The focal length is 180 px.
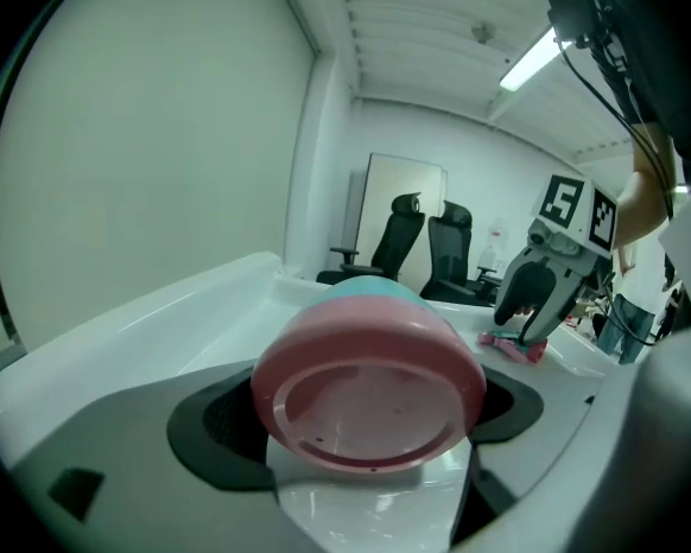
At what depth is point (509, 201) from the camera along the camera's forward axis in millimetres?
1885

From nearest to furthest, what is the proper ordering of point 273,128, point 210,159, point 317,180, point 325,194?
point 210,159
point 273,128
point 317,180
point 325,194

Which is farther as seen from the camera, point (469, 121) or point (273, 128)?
point (469, 121)

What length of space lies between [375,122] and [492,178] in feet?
6.025

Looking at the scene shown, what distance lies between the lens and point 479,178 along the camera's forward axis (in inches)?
75.68

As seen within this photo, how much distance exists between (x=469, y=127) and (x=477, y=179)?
32.05 inches

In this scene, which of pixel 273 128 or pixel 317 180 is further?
pixel 317 180

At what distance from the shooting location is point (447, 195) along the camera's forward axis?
2.083 metres

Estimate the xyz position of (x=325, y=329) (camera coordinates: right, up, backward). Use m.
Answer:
(-0.006, -0.017, -0.057)

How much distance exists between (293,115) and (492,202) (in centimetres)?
265.5

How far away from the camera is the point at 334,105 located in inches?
56.87

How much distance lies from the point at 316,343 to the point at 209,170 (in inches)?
42.64

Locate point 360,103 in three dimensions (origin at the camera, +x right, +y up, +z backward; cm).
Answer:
(16.0, 245.0, -193.6)

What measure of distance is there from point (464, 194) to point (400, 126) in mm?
1300

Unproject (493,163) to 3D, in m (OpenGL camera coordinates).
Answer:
(2.088, 1.627, -1.811)

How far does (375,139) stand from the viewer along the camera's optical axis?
81.20 inches

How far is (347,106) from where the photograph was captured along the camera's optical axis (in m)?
1.782

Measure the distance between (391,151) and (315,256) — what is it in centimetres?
175.2

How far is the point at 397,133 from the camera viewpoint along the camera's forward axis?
198.9cm

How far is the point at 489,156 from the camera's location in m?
1.797

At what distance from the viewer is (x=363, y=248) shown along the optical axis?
206.6 centimetres

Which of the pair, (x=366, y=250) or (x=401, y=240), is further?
(x=366, y=250)

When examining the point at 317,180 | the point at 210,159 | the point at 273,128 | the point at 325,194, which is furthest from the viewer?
the point at 325,194
